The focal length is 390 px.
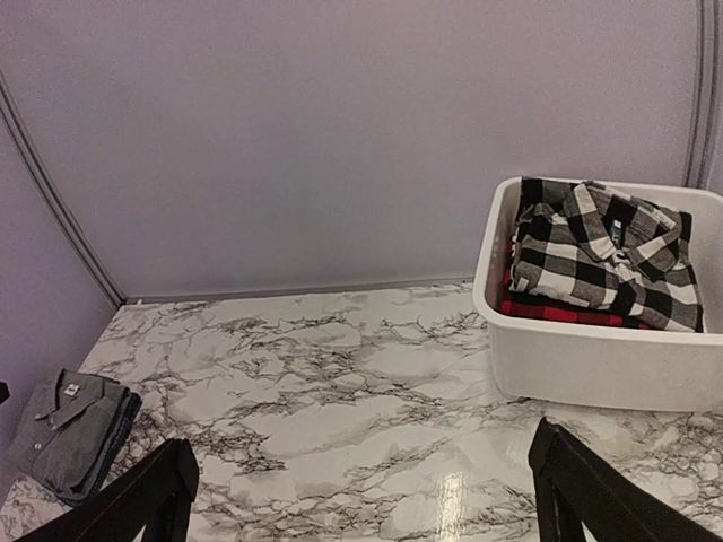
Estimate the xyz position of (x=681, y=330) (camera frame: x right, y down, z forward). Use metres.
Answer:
(0.356, 0.067, 0.312)

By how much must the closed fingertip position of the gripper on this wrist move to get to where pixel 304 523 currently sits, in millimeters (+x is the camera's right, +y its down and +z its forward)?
(-54, 232, 273)

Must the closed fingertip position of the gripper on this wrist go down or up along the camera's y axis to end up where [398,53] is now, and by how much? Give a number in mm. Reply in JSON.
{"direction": "up", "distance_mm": 319}

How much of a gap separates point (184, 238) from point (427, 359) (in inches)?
19.50

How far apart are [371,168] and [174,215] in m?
0.378

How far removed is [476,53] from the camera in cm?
41.4

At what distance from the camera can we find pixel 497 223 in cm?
43.6

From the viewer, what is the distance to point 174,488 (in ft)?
0.256

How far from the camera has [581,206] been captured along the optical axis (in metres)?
0.431

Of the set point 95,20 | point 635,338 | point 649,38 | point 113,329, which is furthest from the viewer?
point 113,329

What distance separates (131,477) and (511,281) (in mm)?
431

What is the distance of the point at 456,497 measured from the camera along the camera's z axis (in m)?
0.353

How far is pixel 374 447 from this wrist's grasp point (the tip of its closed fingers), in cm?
37.2

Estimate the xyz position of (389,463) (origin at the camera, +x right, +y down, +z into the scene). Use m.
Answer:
(0.042, 0.223, 0.406)

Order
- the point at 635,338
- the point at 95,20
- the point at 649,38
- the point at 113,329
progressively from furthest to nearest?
the point at 113,329, the point at 95,20, the point at 649,38, the point at 635,338

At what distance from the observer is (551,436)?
3.41 inches

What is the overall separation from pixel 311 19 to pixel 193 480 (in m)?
0.498

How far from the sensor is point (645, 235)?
40.3cm

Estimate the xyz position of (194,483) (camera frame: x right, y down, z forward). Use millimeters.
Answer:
(-42, 58, 88)

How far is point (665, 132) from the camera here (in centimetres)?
40.5

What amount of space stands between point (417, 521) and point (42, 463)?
1.813ft

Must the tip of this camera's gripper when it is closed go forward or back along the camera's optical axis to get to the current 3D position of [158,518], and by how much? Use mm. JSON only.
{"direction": "back", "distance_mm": 19}

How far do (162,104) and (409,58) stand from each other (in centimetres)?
38.3

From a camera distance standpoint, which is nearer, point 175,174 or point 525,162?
point 525,162

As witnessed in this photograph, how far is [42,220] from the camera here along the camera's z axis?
0.672 meters

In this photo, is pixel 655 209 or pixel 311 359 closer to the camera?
pixel 655 209
